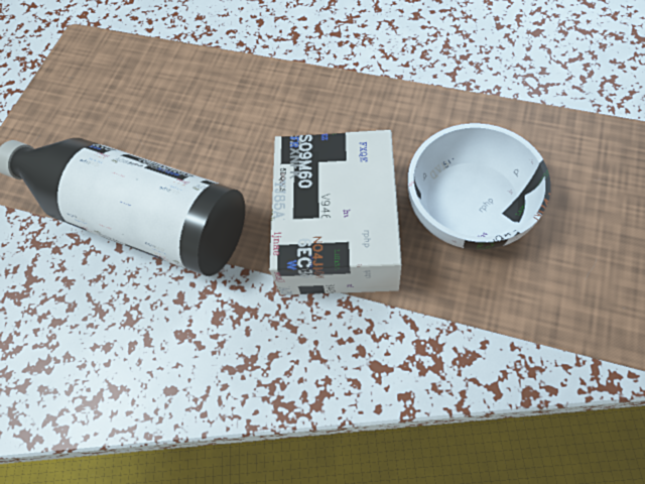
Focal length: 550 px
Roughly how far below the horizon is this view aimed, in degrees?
Roughly 63 degrees
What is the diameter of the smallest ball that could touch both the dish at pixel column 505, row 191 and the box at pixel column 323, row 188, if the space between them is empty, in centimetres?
Roughly 1.1 centimeters
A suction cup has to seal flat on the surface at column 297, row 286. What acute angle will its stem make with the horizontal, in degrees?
Roughly 0 degrees
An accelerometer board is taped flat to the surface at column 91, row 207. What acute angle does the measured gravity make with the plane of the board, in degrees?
Roughly 45 degrees
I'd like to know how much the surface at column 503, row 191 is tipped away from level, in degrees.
Roughly 0 degrees
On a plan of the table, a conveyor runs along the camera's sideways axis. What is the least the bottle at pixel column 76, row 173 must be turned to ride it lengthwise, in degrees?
Roughly 23 degrees
